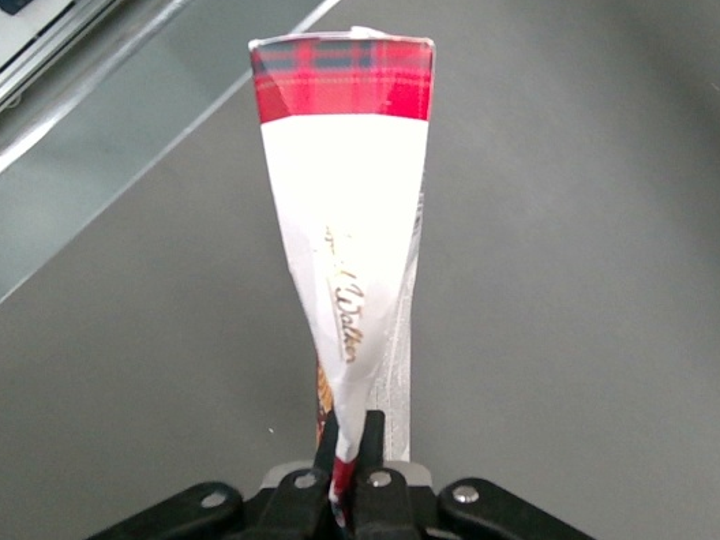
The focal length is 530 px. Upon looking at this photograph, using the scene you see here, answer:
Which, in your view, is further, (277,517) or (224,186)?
(224,186)

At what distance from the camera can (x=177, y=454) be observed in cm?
61.9

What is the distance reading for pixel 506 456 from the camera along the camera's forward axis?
57.6 cm

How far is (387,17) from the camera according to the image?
0.549 m

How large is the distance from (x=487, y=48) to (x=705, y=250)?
0.313m

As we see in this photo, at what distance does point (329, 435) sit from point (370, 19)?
51.3 cm

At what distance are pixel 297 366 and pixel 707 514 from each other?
0.478 metres

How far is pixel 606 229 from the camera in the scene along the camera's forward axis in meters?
0.544

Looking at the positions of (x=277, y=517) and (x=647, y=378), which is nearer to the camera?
(x=277, y=517)

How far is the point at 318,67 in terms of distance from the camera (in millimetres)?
123

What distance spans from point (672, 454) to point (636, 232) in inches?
9.71

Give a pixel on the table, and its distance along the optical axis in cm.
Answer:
(606,205), 54.2 cm

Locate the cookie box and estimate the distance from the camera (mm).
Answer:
(342, 232), 123 mm

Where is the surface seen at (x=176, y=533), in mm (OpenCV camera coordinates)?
(-34, 49, 100)

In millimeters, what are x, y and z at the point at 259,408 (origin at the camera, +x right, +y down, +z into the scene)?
(-112, 156, 603)

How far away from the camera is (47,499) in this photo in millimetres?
643

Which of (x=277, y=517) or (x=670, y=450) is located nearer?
(x=277, y=517)

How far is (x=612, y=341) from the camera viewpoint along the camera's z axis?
553mm

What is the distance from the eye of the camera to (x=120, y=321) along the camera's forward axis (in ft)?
2.010
